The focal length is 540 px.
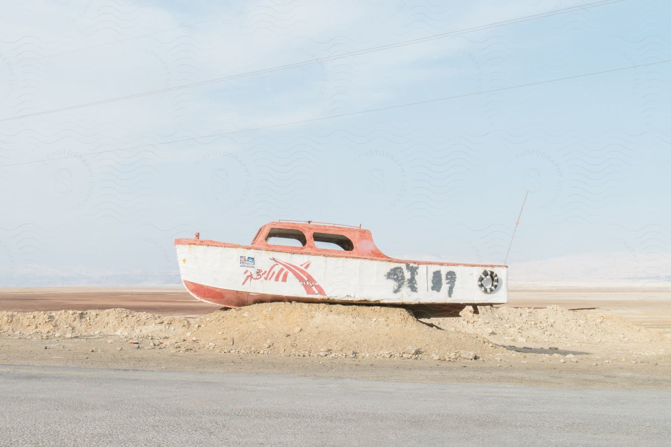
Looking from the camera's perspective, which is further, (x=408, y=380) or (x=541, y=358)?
(x=541, y=358)

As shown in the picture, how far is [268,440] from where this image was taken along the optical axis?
6.23m

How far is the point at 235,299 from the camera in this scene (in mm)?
17609

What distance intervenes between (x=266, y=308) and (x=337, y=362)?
162 inches

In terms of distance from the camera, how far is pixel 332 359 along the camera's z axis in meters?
14.5

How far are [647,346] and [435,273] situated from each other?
10833 millimetres

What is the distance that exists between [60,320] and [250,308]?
26.6 feet

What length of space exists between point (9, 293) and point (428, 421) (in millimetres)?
76417

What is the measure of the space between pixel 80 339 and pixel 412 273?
10847mm

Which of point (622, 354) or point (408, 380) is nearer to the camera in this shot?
point (408, 380)

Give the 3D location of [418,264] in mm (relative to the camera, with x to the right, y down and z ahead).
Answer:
(2794, 1394, 18281)

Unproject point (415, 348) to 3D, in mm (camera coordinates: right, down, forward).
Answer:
(2289, 3591, 15609)

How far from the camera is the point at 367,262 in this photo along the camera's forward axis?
58.2 ft

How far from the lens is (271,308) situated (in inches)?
678

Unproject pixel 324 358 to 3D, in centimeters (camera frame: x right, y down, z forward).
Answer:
(-29, 363, 1455)

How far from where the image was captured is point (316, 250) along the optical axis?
17.7m

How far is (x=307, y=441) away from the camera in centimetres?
626

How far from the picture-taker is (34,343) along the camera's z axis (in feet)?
52.7

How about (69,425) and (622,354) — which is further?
(622,354)

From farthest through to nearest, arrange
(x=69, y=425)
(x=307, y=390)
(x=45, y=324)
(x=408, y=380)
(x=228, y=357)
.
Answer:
1. (x=45, y=324)
2. (x=228, y=357)
3. (x=408, y=380)
4. (x=307, y=390)
5. (x=69, y=425)

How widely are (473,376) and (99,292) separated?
77.5 metres

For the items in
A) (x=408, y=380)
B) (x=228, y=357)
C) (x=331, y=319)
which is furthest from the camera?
(x=331, y=319)

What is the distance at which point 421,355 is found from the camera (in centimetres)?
1530
